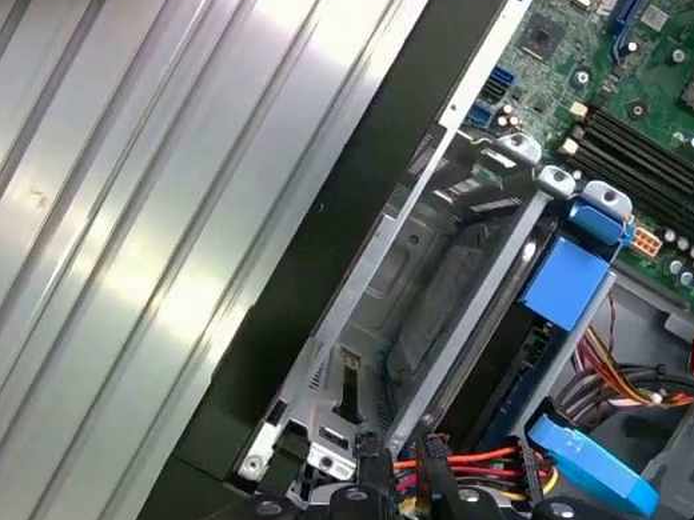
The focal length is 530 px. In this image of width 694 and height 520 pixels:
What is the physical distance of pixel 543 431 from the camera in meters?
0.15

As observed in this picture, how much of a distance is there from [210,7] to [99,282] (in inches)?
7.27

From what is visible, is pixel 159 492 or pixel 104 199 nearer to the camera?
pixel 159 492

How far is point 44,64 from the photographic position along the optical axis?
0.33 m

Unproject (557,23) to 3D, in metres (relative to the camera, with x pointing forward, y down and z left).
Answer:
(0.305, -0.139, -0.123)

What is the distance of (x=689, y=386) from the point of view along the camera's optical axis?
0.27 meters

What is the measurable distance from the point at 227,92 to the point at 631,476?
0.954 feet

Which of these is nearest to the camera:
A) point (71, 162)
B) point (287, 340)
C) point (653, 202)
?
point (287, 340)

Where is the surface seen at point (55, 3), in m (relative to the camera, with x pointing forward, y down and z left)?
(0.326, -0.157, 0.179)

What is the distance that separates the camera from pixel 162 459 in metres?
0.34

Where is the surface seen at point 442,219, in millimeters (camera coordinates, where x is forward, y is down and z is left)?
(329, -25, -60)

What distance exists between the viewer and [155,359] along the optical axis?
0.34m

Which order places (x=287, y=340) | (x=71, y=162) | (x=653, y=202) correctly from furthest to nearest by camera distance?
1. (x=71, y=162)
2. (x=653, y=202)
3. (x=287, y=340)

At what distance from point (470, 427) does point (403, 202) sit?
83 millimetres

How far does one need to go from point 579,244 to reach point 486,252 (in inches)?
2.10

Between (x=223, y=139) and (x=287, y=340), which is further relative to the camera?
(x=223, y=139)

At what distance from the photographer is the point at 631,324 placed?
32.6 centimetres

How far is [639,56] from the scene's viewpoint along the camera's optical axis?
307 millimetres

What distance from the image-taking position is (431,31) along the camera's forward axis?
0.15 meters

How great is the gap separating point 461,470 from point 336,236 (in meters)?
0.09

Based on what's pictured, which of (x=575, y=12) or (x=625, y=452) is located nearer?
(x=575, y=12)

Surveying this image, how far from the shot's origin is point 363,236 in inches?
6.24

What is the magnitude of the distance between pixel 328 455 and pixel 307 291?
0.196ft
